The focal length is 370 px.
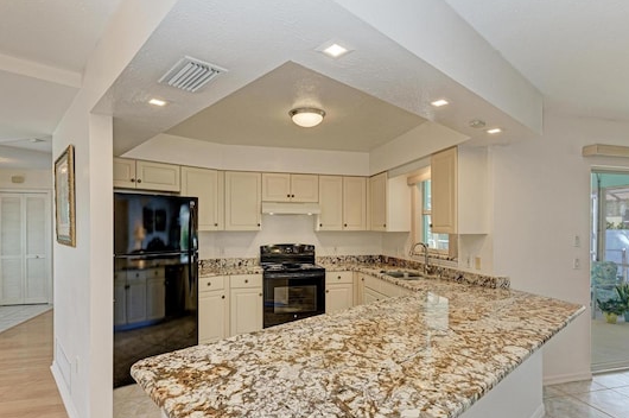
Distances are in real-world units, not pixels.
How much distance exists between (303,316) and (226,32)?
3547 millimetres

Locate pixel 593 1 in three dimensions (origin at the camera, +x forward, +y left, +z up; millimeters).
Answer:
(1650, -1245, 919)

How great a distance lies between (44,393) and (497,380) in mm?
3585

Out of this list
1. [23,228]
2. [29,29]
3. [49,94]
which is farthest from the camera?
[23,228]

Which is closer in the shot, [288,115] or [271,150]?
[288,115]

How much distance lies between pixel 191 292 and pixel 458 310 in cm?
259

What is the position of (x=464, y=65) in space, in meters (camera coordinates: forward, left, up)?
(1.81, -0.73, 0.69)

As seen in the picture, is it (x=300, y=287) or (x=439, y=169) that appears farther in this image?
(x=300, y=287)

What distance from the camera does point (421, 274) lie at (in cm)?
395

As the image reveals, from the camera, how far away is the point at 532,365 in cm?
243

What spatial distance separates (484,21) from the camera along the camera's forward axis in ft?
5.98

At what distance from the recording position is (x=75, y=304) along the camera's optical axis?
105 inches

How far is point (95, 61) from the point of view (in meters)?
2.10

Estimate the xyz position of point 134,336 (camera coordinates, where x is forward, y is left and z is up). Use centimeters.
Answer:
(322, 159, -113)

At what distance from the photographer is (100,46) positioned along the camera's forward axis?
6.58 feet

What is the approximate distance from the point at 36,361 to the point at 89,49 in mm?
3437

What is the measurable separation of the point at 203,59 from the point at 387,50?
748 millimetres

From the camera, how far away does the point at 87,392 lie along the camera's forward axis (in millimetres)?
2301

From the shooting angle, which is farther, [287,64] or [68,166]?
[68,166]

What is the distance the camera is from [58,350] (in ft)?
10.9

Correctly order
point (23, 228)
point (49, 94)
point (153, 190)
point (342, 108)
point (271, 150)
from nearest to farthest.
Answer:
1. point (49, 94)
2. point (342, 108)
3. point (153, 190)
4. point (271, 150)
5. point (23, 228)

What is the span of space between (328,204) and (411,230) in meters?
1.12

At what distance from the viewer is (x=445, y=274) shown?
3.60m
